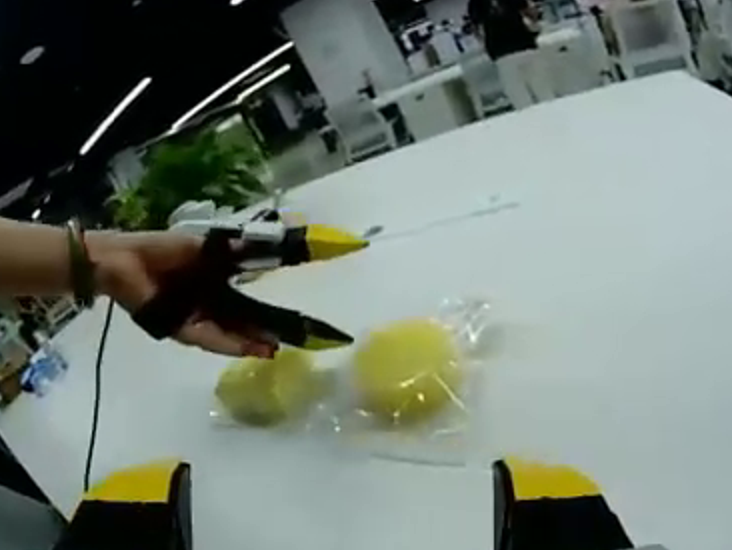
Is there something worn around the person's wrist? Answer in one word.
Yes
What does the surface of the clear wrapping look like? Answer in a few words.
shiny and wrinkled
Give me the range from the camera to the plant at (199, 169). Use mm.
877
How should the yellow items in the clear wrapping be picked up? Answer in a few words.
gently, without squeezing hard
In the actual world, the point at (701, 269) is how far from the plant at (199, 169) in mm?
922
Tell me how far into the scene the point at (417, 123) sits, measured from the camera. Use mm.
3211
Am I right that the point at (307, 81) is closer to the camera than the point at (701, 269), or not? Write 1 for yes and 0 for no.
0
